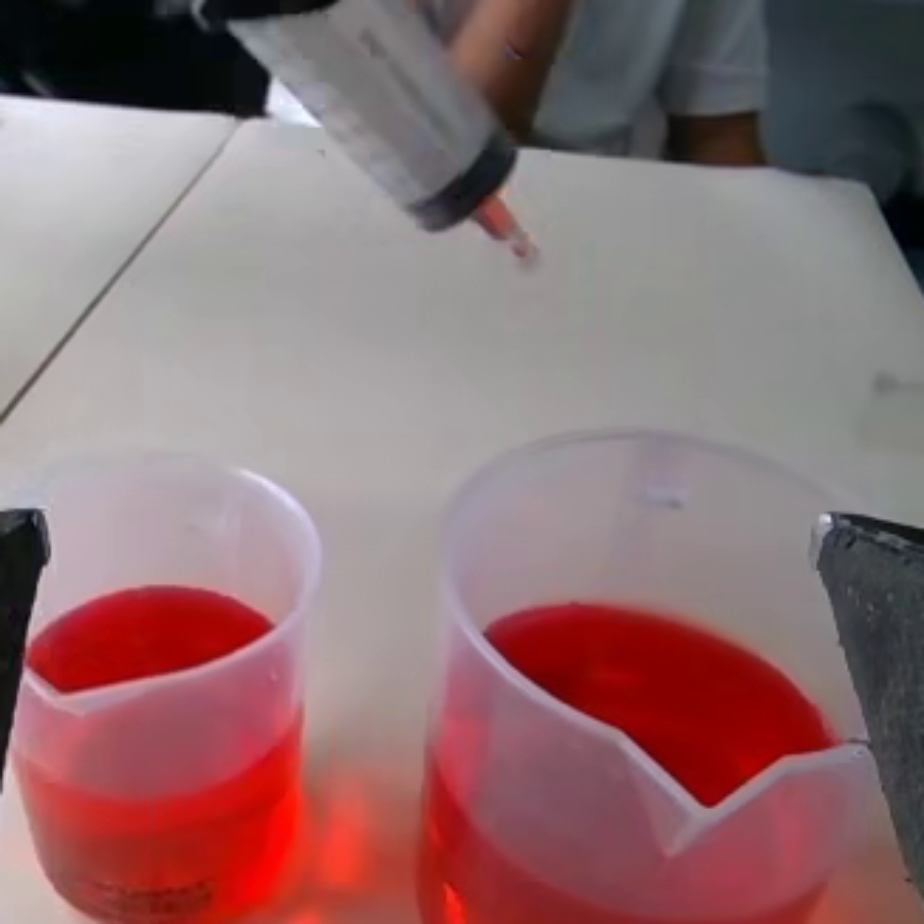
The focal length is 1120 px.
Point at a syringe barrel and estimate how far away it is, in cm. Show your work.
Location: (371, 72)
Edge pixels: (334, 138), (437, 41)
Span in the image = √((437 − 334)² + (138 − 41)²) = 141 px
Real span ≈ 3.3 cm
Depth = focal length × real span / span in the image = 1120 × 3.3 / 141 = 26.2 cm
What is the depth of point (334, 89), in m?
0.25
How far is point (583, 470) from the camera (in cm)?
25.0
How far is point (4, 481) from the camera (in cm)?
39.9
